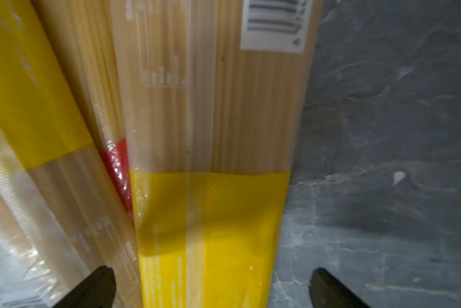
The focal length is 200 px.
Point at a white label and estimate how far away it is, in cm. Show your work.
Position in the image: (278, 1)
Edge pixels: (243, 10), (310, 16)
Apparent size = √((310 - 243)² + (16 - 10)²) = 67 px
Physical size ≈ 2.4 cm
Depth = focal length · physical size / apparent size = 200 · 2.4 / 67 = 7.2 cm
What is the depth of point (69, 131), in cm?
9.1
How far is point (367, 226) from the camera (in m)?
0.11
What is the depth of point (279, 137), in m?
0.09
